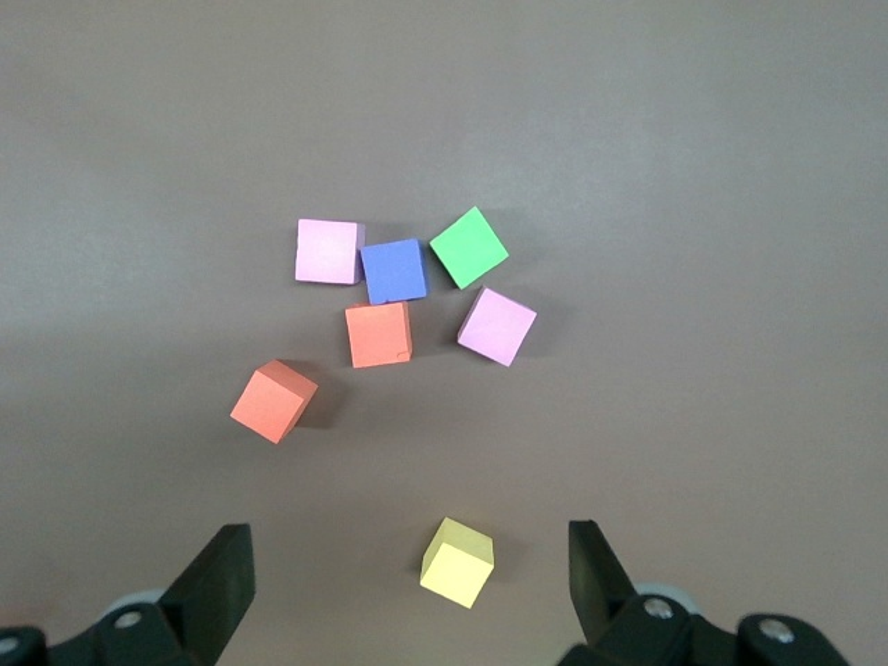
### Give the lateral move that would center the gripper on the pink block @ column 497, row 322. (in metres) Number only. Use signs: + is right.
0.065

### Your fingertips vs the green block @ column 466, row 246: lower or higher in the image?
Lower.

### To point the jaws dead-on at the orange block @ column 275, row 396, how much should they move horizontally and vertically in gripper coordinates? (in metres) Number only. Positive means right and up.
-0.166, -0.051

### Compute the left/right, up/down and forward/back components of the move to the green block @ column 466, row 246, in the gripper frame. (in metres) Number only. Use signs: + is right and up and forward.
0.034, 0.104, 0.387

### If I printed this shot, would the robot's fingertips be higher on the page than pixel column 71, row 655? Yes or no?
Yes.

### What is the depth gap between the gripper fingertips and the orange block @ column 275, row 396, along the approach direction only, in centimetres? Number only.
39.8

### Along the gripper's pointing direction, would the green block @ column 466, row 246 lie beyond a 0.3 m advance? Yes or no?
Yes.

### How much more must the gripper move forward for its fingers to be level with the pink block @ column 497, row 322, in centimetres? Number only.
39.0

